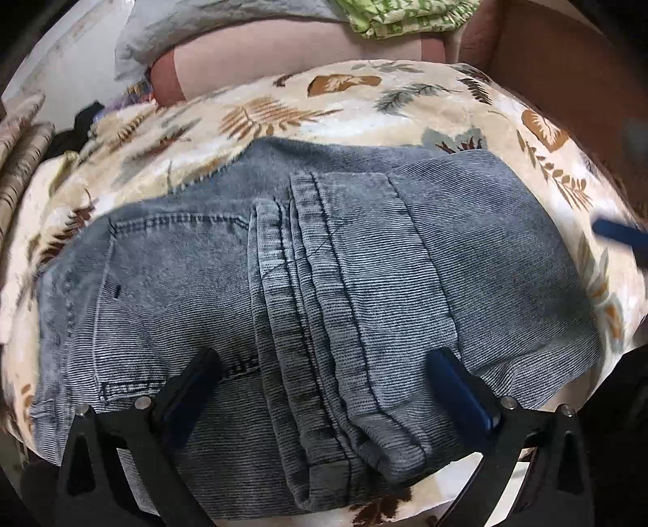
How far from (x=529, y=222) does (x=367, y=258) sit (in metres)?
0.134

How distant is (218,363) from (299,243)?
0.071 m

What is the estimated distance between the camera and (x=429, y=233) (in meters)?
0.130

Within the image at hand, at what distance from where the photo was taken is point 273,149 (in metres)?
0.178

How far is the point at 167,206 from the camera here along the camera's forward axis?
0.144m

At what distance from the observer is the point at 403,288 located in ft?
0.375

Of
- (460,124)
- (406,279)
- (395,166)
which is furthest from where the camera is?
(460,124)

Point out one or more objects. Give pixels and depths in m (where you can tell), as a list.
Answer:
- leaf-patterned blanket (324, 106): 0.268 m
- pink bolster (283, 61)
- blue-grey corduroy pants (324, 283): 0.113 m
- brown headboard (567, 61)
- green patterned cloth (405, 16)
- grey cloth (211, 24)

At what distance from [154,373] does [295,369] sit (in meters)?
0.071

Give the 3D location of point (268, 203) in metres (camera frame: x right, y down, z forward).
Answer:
(-0.033, -0.045, 0.142)

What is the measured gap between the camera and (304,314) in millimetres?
110

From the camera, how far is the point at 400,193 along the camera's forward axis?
14.5 cm

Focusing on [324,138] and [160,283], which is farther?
[324,138]

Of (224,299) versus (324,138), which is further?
(324,138)

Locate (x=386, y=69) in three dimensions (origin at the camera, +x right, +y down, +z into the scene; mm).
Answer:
(132, -432, 369)

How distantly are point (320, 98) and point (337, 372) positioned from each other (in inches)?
13.72

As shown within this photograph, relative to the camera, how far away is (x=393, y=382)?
0.310 feet

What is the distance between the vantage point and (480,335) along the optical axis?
10.4 cm
